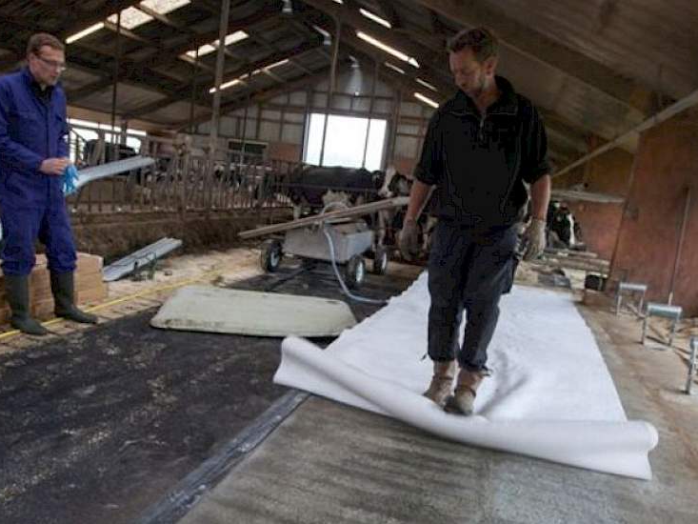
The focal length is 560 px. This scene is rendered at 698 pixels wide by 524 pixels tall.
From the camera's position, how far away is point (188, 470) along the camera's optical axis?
180 centimetres

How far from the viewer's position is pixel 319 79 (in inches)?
828

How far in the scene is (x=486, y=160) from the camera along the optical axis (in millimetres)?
2118

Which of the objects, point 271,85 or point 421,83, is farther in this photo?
point 271,85

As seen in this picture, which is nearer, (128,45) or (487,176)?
(487,176)

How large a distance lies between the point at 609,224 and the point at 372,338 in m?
8.87

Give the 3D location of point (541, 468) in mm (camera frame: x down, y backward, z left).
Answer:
(699, -1953, -648)

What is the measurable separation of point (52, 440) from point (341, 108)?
20.4 meters

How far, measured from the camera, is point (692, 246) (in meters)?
5.39

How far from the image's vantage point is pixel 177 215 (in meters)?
7.03

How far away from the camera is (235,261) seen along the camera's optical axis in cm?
634

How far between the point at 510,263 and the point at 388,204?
232 cm

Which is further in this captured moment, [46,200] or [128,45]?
[128,45]

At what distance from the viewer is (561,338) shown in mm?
3619

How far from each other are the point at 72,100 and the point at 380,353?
16.0m

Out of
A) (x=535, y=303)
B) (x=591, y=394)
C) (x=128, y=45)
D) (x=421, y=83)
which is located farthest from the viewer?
(x=421, y=83)

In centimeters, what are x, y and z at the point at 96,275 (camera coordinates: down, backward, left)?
(10, -373, 175)

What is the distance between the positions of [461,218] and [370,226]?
4.53 m

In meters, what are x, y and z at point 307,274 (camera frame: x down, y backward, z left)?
(0.14, -5.89, 0.45)

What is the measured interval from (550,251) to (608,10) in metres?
3.66

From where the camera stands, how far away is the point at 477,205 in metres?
2.13

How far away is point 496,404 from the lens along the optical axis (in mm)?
2380

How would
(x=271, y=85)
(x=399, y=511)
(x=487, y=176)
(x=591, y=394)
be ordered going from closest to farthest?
(x=399, y=511) < (x=487, y=176) < (x=591, y=394) < (x=271, y=85)
